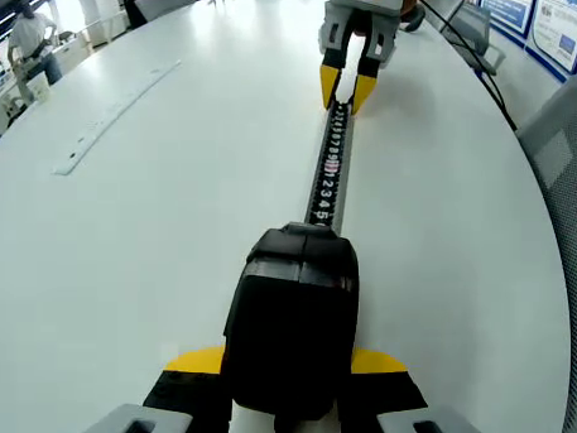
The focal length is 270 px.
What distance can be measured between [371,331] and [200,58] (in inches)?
19.80

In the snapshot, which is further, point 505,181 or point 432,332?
point 505,181

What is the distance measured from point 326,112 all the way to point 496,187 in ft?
0.687

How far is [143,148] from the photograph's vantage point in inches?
10.34

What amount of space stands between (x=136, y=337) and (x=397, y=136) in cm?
30.1

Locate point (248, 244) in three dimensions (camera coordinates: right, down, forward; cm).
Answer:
(-2.9, 2.0, 19.1)

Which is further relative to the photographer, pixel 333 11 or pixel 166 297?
pixel 333 11

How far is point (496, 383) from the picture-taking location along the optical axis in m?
0.122

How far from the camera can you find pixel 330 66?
24.8cm

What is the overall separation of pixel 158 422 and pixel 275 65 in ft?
1.434

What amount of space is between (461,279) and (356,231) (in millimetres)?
94

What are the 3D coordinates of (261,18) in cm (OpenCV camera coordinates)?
(-7.8, -56.5, 60.3)

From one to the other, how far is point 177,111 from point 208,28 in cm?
47.0

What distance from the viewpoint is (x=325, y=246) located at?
0.090 m

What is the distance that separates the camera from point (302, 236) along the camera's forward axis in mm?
95

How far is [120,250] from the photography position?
0.620 feet

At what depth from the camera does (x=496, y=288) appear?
6.42 inches

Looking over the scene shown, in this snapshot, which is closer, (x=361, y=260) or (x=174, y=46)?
(x=361, y=260)

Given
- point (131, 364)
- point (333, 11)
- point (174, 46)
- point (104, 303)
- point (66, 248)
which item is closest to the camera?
point (131, 364)

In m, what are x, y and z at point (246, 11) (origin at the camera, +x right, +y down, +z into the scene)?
(-0.140, -0.677, 0.682)

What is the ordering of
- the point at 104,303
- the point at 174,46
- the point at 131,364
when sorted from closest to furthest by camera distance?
1. the point at 131,364
2. the point at 104,303
3. the point at 174,46

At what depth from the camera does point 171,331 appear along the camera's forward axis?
153mm

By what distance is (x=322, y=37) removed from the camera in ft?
0.784
